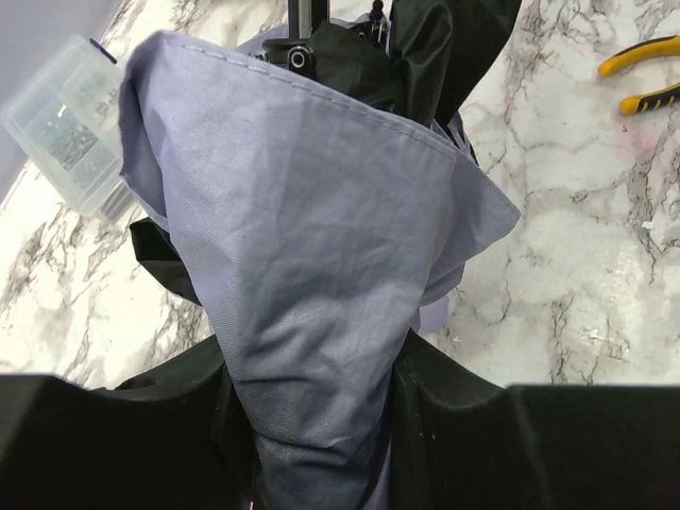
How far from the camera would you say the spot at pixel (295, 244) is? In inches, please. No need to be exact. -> ~3 inches
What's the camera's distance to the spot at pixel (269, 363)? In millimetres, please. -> ~76 millimetres
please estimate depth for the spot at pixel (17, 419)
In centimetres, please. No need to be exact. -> ~3 centimetres
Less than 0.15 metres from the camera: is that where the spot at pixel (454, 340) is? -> nope
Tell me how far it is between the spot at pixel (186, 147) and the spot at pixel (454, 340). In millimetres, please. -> ~291 millimetres
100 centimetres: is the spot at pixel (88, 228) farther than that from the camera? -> nope
